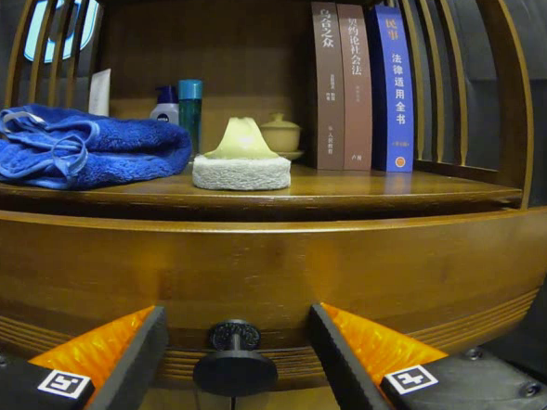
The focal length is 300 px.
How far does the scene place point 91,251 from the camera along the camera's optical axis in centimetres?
12.9

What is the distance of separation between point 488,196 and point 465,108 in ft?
0.483

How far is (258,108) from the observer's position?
0.500 metres

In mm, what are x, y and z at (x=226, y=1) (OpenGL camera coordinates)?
(-76, 434, -439)

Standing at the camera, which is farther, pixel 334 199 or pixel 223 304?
pixel 334 199

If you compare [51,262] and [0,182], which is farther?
[0,182]

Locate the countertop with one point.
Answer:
(380,188)

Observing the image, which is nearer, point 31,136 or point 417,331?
point 417,331

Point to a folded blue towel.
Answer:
(79, 148)

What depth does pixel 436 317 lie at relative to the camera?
0.544 ft

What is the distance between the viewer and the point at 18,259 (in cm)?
12.4

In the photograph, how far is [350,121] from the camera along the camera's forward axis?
36.5cm

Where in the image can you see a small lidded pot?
(280, 135)

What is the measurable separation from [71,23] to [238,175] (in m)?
0.435

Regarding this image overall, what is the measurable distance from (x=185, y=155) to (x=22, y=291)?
9.09 inches

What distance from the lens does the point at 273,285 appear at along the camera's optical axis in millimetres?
145

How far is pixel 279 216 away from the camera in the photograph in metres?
0.184

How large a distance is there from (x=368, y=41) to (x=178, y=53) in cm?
32.3

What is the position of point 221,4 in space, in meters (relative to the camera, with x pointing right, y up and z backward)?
(-0.085, 0.426, -0.440)

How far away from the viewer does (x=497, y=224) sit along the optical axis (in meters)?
0.161
